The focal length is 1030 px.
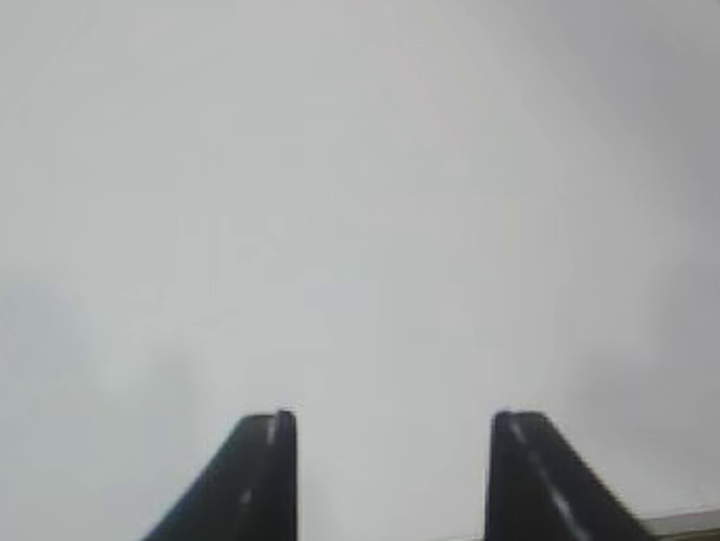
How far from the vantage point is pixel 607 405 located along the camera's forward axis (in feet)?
1.179

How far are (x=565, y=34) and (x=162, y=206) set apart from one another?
0.637 ft

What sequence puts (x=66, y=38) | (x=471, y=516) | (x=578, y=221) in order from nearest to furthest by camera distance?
(x=471, y=516)
(x=578, y=221)
(x=66, y=38)

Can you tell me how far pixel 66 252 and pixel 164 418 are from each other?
0.294ft

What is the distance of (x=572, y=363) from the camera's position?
1.212ft

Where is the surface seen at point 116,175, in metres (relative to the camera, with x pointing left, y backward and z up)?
(0.104, -0.440, 0.041)

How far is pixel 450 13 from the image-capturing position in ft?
1.556

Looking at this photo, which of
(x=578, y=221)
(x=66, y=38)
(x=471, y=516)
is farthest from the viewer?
(x=66, y=38)

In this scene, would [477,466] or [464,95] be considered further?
[464,95]

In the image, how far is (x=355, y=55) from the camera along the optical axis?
465mm

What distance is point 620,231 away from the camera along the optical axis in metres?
0.397

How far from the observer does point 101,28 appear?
49.2cm

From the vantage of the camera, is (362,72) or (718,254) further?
(362,72)

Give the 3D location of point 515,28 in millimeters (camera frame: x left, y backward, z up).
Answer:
(-71, -464, 111)

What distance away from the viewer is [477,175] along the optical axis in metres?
0.420

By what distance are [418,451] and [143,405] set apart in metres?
0.101

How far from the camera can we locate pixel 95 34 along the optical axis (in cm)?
49.0

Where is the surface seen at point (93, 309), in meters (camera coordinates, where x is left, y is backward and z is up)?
(0.103, -0.402, -0.015)

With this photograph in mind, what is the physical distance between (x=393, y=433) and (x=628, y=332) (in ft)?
0.303

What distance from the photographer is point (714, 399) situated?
1.168 ft

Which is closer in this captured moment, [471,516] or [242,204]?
[471,516]

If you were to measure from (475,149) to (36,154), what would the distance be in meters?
0.190

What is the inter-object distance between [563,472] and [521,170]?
0.327 metres
